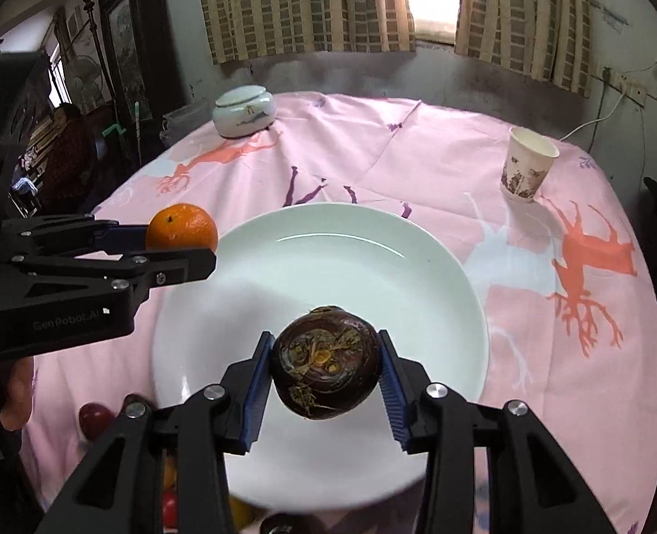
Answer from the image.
Input: How far does the surface at <539, 161> sit from the surface at <282, 485> in millimeters?
Output: 389 mm
Input: Tell me by how much the surface at <283, 76> is farther from the camera than the surface at <528, 223>. Answer in millimeters.
Output: 767 mm
Input: What's the distance to the surface at <538, 340> from the camera position in millimeters?
Output: 180 mm
Input: For this image, determine the depth of the surface at <535, 270>. Answer in millimeters.
Output: 221 mm
Input: What's the range from the camera to the surface at <282, 485> in millimeters?
Output: 131 mm
Input: Report the depth value at the surface at <539, 161>. Answer in millimeters.
Output: 239 mm
Input: Estimate the distance from the camera to the surface at <473, 381>. Answer in millimeters.
Output: 150 mm
Input: Give an estimate of the distance between the surface at <473, 381> and the surface at <283, 76>. Answer in millimeters.
Output: 1312 mm
